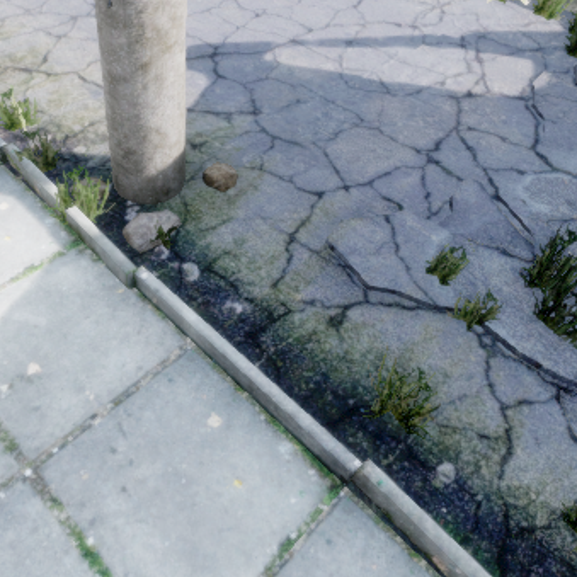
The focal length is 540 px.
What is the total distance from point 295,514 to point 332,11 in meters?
5.09

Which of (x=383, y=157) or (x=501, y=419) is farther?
(x=383, y=157)

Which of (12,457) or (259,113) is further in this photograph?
(259,113)

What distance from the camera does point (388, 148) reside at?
425 cm

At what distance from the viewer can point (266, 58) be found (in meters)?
4.90

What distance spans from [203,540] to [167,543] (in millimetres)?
148

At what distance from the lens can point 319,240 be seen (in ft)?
11.6

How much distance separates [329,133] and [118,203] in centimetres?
177

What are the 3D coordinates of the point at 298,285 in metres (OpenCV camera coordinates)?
(0.04, -0.03, 3.27)

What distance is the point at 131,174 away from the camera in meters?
3.30

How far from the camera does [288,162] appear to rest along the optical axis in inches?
157

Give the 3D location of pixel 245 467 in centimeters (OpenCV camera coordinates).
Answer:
(-21, 80, 255)

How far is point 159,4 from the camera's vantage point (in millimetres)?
2538

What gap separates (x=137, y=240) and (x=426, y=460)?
1.91m

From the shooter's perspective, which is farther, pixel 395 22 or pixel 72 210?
pixel 395 22

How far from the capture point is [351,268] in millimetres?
3303

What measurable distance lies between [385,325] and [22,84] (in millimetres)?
3489

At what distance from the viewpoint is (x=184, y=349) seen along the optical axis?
2.86 m

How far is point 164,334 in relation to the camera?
9.51 ft

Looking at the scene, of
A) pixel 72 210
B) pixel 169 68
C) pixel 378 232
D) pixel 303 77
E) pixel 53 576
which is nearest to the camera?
pixel 53 576

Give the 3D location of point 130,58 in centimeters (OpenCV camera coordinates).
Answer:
(-84, -122, 269)

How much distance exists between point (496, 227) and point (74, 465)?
116 inches

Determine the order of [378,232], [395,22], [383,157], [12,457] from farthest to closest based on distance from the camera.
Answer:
[395,22]
[383,157]
[378,232]
[12,457]
